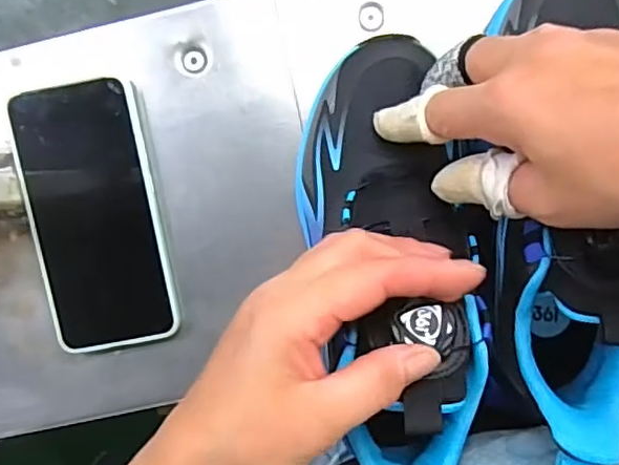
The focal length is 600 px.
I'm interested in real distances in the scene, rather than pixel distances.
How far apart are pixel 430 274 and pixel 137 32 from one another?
23.5 centimetres

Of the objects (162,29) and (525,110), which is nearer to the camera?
(525,110)

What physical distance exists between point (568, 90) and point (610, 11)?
131 mm

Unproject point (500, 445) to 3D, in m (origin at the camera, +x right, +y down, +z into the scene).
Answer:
(0.096, 0.107, 0.302)

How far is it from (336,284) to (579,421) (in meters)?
0.133

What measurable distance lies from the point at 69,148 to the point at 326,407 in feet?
0.760

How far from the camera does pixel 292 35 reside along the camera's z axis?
36.4 centimetres

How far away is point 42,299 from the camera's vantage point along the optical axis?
36.8 cm

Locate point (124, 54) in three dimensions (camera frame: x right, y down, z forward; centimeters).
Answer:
(-11.0, -10.6, 35.8)

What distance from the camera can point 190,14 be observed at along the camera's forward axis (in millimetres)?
360

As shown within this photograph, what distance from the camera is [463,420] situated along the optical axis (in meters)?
0.289

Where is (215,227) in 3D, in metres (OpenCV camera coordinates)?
(-0.059, -0.003, 0.375)

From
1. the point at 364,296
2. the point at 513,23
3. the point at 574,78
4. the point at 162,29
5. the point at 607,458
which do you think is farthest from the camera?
the point at 162,29

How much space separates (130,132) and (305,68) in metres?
0.112

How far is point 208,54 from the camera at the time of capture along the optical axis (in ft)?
1.198

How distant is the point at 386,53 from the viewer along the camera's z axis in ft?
1.029

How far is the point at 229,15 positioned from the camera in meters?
0.362

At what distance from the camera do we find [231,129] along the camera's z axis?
1.218 ft

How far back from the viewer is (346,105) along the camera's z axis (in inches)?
12.43

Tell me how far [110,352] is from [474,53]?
280 mm

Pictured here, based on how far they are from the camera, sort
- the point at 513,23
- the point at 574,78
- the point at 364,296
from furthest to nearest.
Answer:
1. the point at 513,23
2. the point at 364,296
3. the point at 574,78

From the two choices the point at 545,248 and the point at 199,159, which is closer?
the point at 545,248

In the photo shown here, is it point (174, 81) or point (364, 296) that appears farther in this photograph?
point (174, 81)
